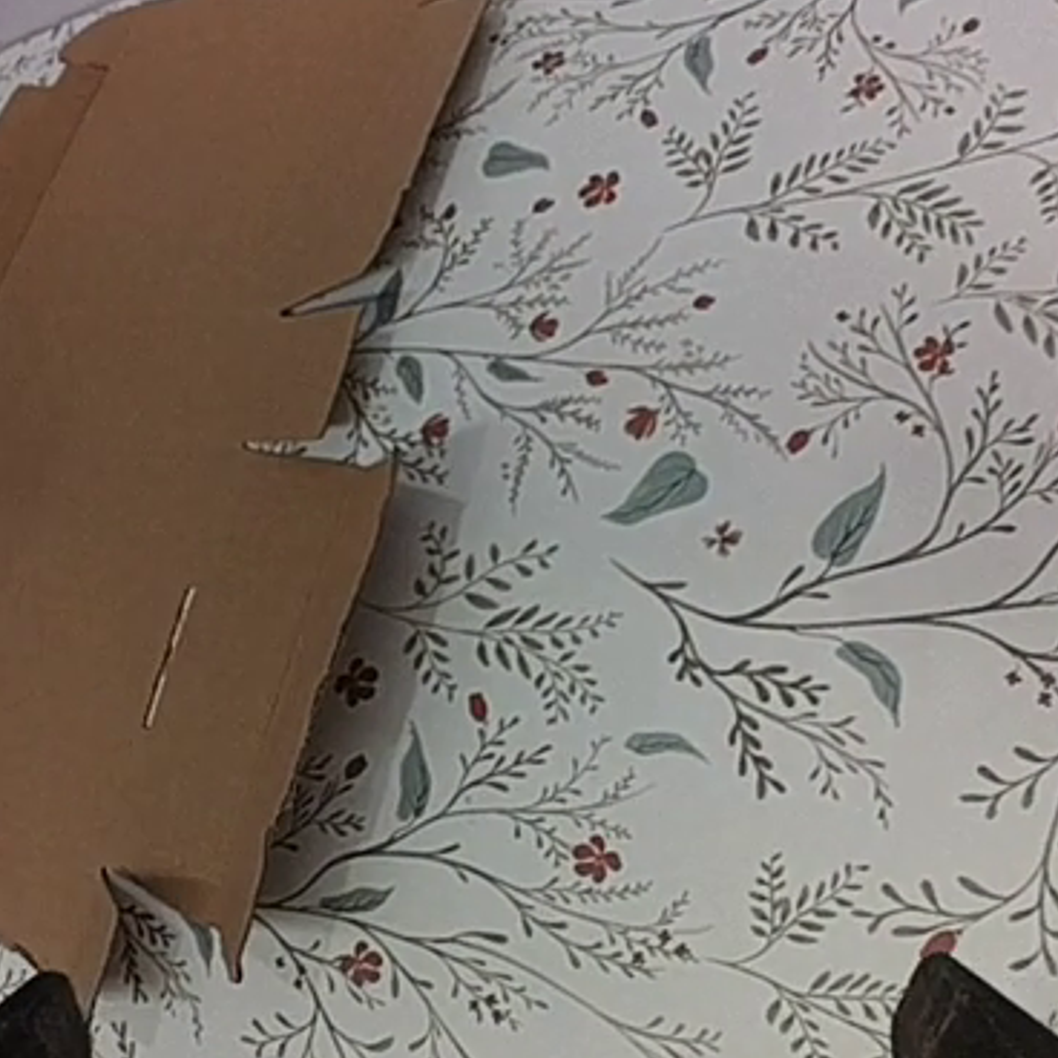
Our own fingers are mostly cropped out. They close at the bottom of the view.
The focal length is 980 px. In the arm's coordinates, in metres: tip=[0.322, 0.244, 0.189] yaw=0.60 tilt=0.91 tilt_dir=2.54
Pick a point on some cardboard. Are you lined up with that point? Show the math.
Cardboard: pixel (67, 602)
Where the gripper would land if it went straight down: (768, 947)
Error right in the picture ≈ -0.291 m
Error up in the picture ≈ 0.147 m
Picture right, in the arm's axes = (cos(yaw), sin(yaw)) = (cos(0.60), sin(0.60)) = (0.825, 0.565)
Picture up, in the arm's axes = (-sin(yaw), cos(yaw)) = (-0.565, 0.825)
Move = error right × picture right + error up × picture up = -0.291 × (0.825, 0.565) + 0.147 × (-0.565, 0.825) = (-0.323, -0.043) m
New position = tip + move = (0.322, 0.244) + (-0.323, -0.043) = (-0.001, 0.201) m
Length of the move = √((-0.323)² + (-0.043)²) = 0.326 m
Lined up (within 0.02 m)? 0.326 ≥ 0.02, so no
